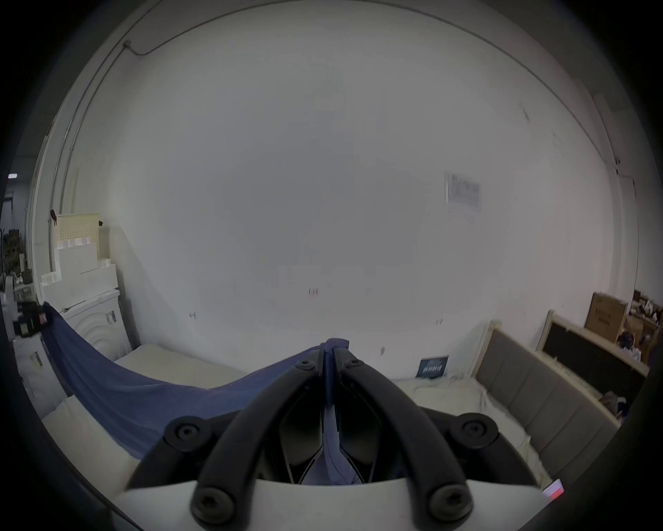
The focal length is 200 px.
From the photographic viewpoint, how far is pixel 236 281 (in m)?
0.82

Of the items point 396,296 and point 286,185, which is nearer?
point 286,185

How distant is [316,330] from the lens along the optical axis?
2.788 feet

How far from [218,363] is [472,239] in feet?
4.82

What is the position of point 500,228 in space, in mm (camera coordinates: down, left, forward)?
(-200, -897, 777)

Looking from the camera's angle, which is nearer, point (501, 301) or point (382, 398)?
point (382, 398)

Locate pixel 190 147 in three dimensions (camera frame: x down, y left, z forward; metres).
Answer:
(-0.613, 0.728, 0.719)

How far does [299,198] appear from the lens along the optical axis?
30.22 inches

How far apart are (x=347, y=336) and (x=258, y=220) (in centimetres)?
64.3

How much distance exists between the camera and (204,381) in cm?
71.4

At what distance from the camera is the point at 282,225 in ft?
2.57

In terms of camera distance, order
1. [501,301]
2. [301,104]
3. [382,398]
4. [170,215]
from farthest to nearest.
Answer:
[501,301], [170,215], [301,104], [382,398]

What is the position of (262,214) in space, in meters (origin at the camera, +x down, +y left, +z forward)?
(-0.218, 0.290, 0.777)

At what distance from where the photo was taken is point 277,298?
2.716 ft

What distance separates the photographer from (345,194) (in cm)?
76.5

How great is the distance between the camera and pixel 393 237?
0.79m

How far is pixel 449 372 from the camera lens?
0.89 m

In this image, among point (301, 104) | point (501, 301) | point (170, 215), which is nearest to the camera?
point (301, 104)

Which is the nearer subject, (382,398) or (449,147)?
(382,398)

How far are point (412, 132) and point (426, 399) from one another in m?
1.23

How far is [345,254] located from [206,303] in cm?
71.7

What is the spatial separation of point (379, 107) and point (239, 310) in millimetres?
1152

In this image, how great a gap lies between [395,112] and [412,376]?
1326 mm
